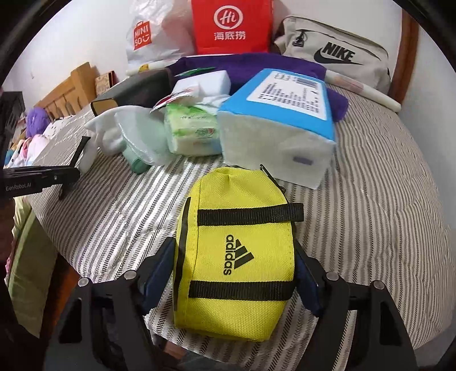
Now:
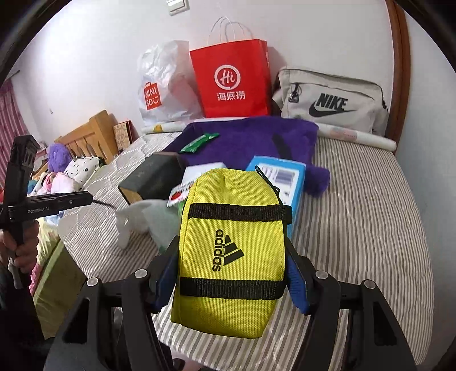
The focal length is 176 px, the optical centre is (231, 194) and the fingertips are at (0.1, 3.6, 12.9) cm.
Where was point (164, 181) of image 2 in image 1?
[150, 95]
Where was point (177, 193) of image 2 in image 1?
[165, 99]
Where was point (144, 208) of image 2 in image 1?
[119, 113]
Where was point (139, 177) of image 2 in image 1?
[119, 87]
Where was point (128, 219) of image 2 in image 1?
[97, 133]
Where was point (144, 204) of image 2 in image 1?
[120, 109]
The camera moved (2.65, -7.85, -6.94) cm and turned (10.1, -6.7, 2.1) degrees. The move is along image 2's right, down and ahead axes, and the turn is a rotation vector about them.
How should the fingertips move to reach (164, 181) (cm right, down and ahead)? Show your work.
In image 1: (150, 95)
Lens distortion: too large to triangulate
Depth by eye ~ 31.1 cm
Right of the camera ~ -12.5 cm
Down from the camera ~ -2.3 cm
From the fingertips = (right, down, depth) - fingertips = (-12.5, -2.3, 31.1) - (0.1, 3.6, 12.9) = (-12.6, -5.9, 18.2) cm
Between the fingers? no
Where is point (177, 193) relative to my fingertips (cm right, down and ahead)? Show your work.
In image 1: (165, 99)
Lens distortion: too large to triangulate
Depth by eye ~ 28.0 cm
Right of the camera ~ -8.9 cm
Down from the camera ~ -0.1 cm
From the fingertips = (right, down, depth) - fingertips = (-8.9, -0.1, 28.0) - (0.1, 3.6, 12.9) = (-9.0, -3.7, 15.1) cm
Between the fingers? no
